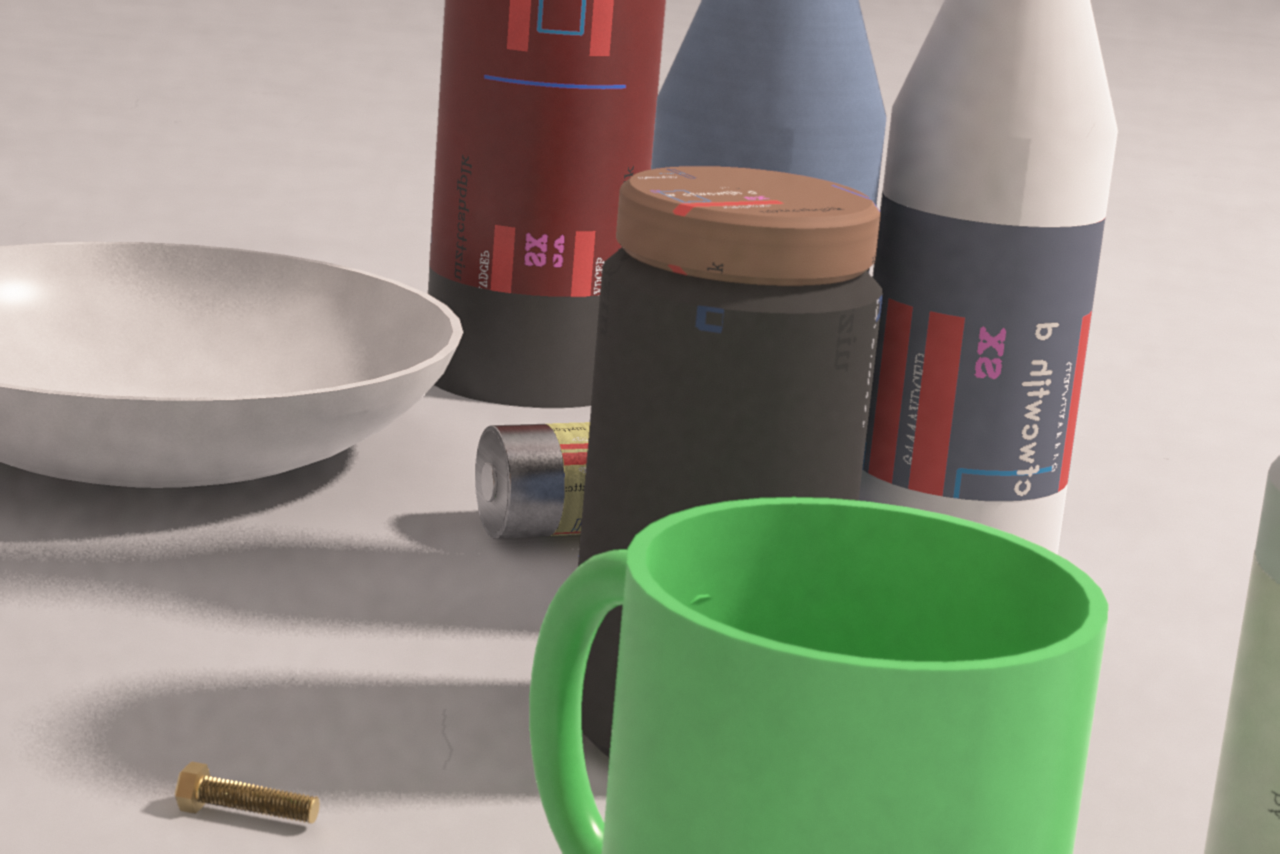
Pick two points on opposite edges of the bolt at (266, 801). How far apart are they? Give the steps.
Actual span ≈ 3.1 cm
Edge pixels: (177, 784), (318, 812)
Span in the image = √((318 - 177)² + (812 - 784)²) = 144 px
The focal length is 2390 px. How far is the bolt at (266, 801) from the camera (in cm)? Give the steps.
Depth = focal length · actual span / span in the image = 2390 · 3.1 / 144 = 51.5 cm
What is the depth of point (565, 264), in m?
0.814
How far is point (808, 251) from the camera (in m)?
0.510
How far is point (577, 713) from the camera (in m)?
0.452
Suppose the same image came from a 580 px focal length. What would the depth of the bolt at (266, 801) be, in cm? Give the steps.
Depth = focal length · actual span / span in the image = 580 · 3.1 / 144 = 12.5 cm
